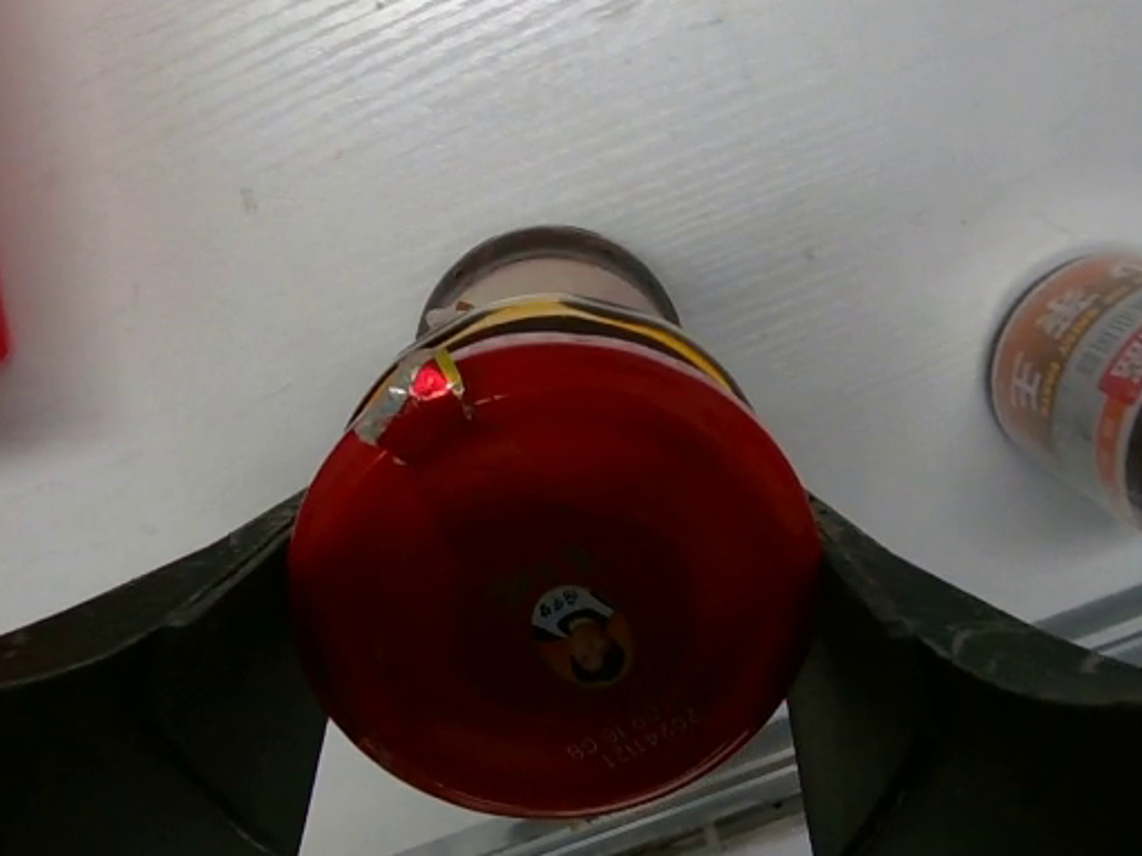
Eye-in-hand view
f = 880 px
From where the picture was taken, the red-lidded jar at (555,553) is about 10 cm away.
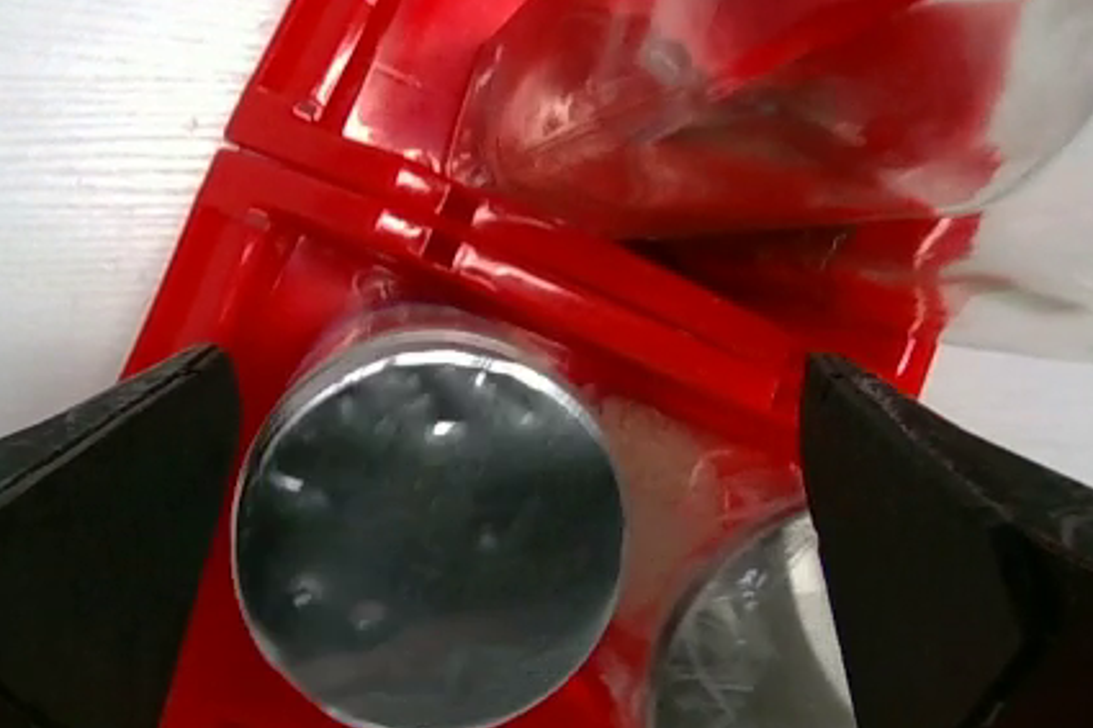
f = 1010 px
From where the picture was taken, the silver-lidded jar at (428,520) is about 14 cm away.
